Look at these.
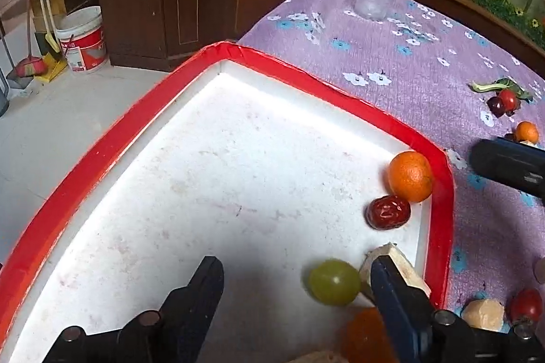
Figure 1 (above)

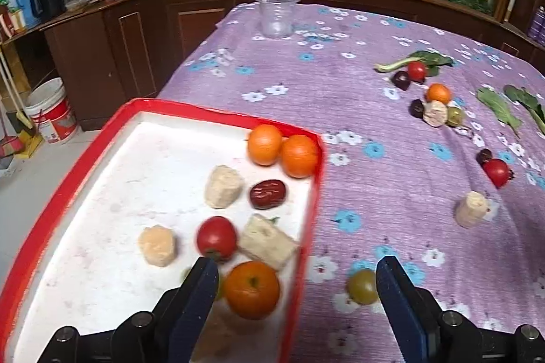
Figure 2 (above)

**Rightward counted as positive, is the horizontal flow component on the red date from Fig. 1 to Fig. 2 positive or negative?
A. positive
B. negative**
B

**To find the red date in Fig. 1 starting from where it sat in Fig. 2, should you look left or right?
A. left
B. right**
B

